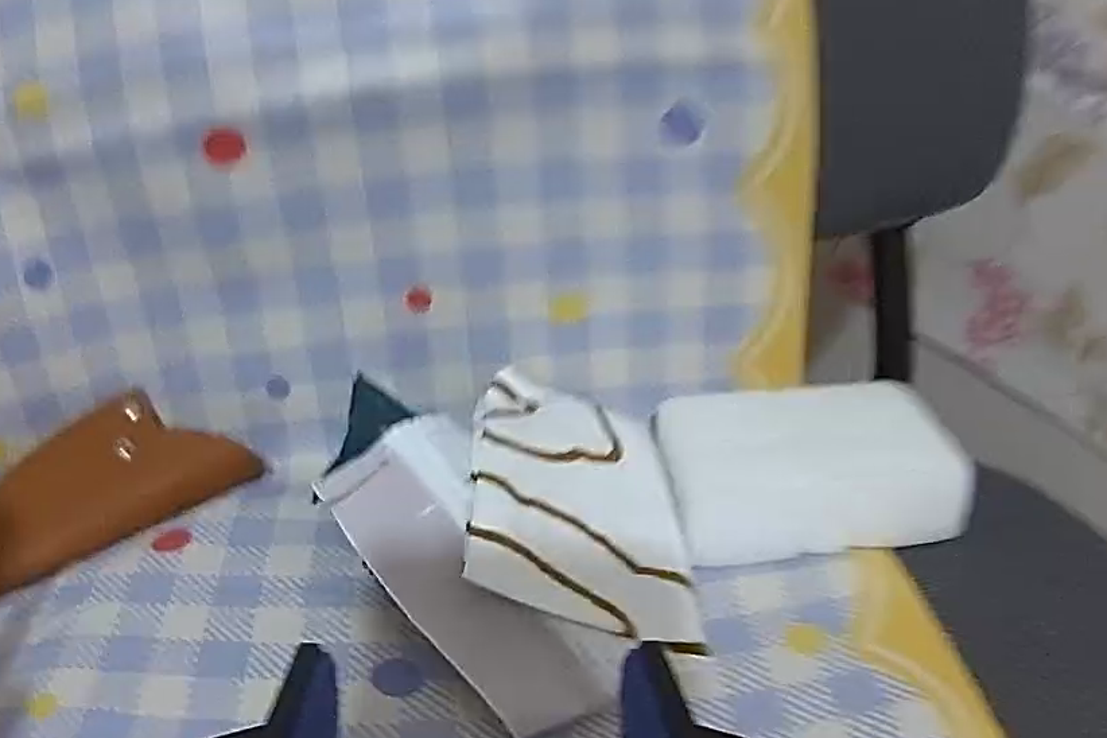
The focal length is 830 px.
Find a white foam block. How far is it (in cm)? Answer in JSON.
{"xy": [775, 470], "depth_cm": 26.6}
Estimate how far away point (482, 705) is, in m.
0.22
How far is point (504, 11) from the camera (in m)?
0.25
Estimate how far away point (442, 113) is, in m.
0.26
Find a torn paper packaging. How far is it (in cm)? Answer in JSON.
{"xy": [400, 500], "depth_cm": 24.0}
